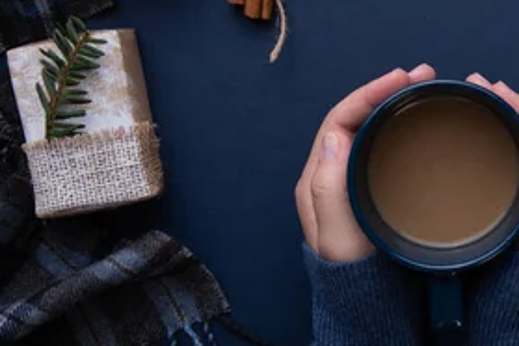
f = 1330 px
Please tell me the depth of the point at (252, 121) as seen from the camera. 74.1 centimeters
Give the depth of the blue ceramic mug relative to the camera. 65.7 centimeters
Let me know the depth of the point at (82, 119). 69.9 centimeters
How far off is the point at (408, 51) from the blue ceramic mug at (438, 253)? 13.1 centimeters
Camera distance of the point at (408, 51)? 73.9 centimeters
